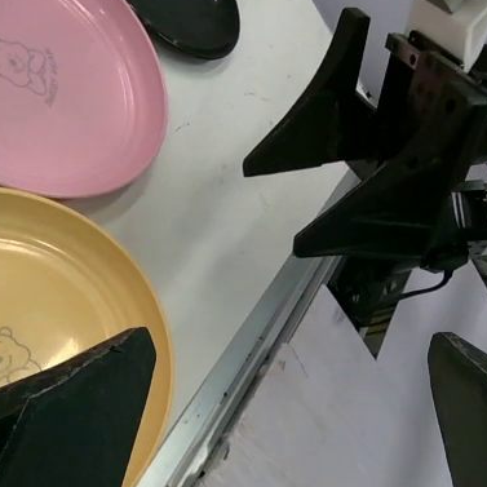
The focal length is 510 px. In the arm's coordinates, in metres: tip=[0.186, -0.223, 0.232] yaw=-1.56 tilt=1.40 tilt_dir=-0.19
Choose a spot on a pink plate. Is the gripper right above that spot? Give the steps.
Pink plate: at (34, 83)
Going straight down, the gripper lands at: (7, 421)
Offset right in the image: about -0.038 m, ignoring height (the point only appears right of the landing spot because of the viewpoint)
Offset up in the image: about 0.218 m
Image right, in the arm's axes = (cos(yaw), sin(yaw)) = (cos(-1.56), sin(-1.56)) = (0.011, -1.000)
Image up, in the arm's axes = (-sin(yaw), cos(yaw)) = (1.000, 0.011)
Move = offset right * image right + offset up * image up = -0.038 * (0.011, -1.000) + 0.218 * (1.000, 0.011) = (0.218, 0.040) m
Target = tip + move = (0.186, -0.223) + (0.218, 0.040) = (0.404, -0.183) m
Length of the move = sqrt(0.218^2 + 0.040^2) = 0.222 m
Lined up (within 0.02 m)? 0.222 >= 0.02, so no
